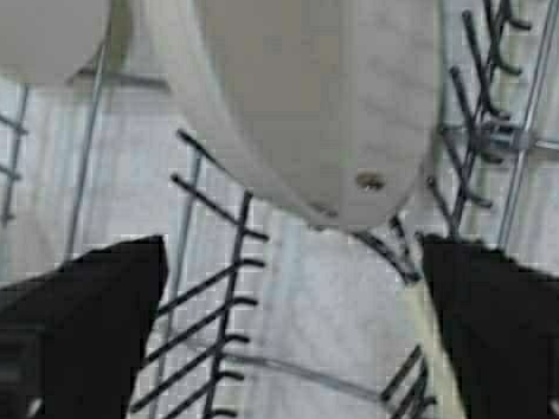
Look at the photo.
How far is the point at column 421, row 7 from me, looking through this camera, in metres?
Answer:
0.349 m
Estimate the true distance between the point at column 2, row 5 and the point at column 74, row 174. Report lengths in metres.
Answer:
0.118 m
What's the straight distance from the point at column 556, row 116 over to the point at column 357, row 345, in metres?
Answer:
0.139 m
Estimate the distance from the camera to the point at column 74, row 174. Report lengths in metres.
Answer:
0.456 m
